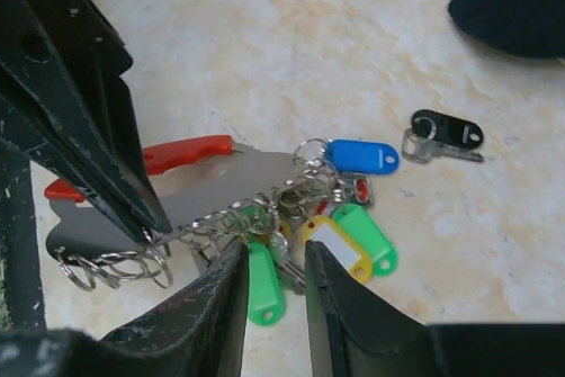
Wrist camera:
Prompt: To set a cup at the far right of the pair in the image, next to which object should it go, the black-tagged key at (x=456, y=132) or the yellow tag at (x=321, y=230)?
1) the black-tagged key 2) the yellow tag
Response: 1

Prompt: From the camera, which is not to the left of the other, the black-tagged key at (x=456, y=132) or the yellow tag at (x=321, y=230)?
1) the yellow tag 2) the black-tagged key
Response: 2

